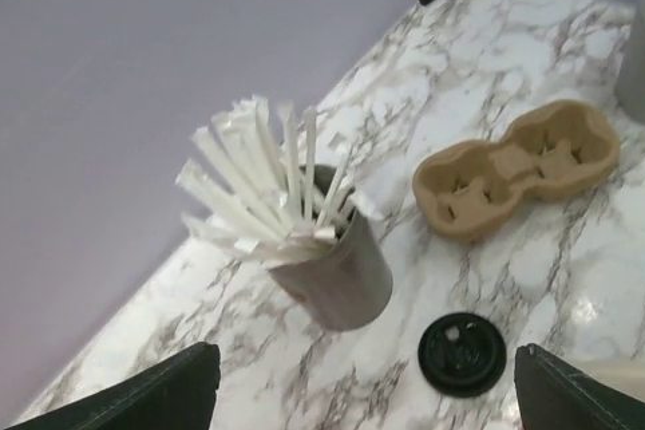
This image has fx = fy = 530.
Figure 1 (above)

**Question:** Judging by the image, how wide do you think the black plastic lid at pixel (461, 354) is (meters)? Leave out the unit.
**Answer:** 0.088

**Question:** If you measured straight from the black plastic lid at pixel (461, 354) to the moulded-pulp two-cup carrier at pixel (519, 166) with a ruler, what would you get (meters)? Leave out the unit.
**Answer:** 0.206

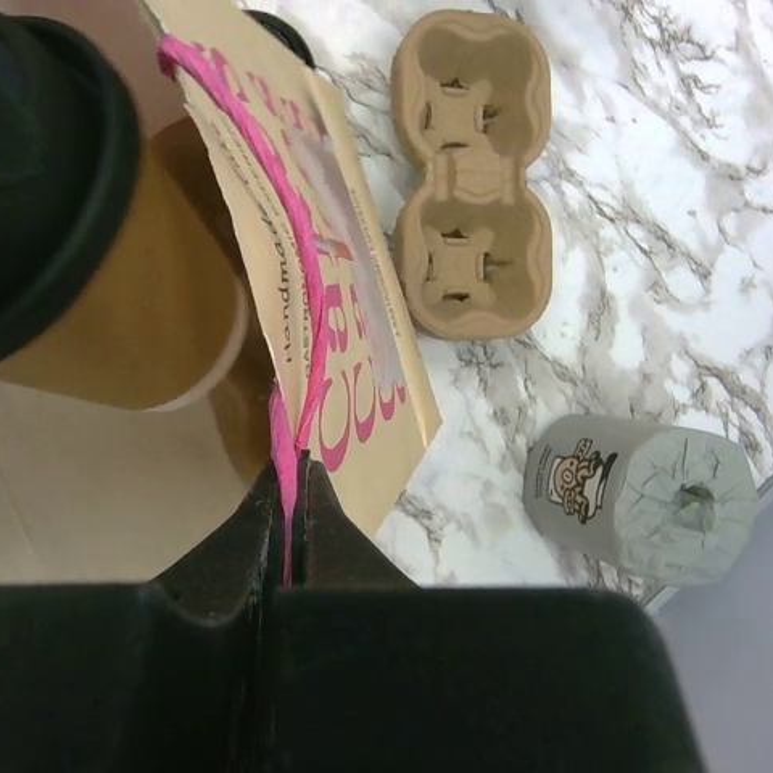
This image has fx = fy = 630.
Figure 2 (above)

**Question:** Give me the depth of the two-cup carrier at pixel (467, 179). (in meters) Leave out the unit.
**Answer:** 0.416

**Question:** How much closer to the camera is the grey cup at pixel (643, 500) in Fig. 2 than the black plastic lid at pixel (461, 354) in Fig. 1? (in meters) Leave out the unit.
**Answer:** 0.139

